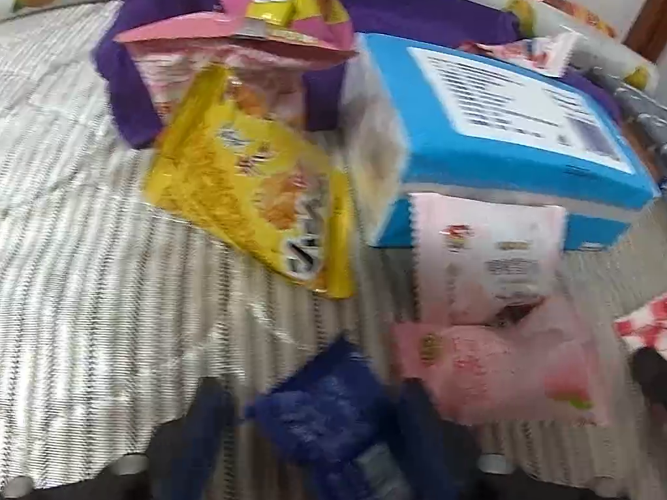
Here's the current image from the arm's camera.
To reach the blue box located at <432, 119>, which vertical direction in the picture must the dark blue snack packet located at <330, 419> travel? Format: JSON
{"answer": "up"}
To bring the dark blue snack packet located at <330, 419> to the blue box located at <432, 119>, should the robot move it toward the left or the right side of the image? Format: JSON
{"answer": "right"}
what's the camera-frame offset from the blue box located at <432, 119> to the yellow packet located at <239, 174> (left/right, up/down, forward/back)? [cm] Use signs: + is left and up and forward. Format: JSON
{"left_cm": 6.5, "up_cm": -2.2, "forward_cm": -0.3}
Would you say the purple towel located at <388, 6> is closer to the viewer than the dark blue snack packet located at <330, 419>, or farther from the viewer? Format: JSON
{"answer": "farther"}
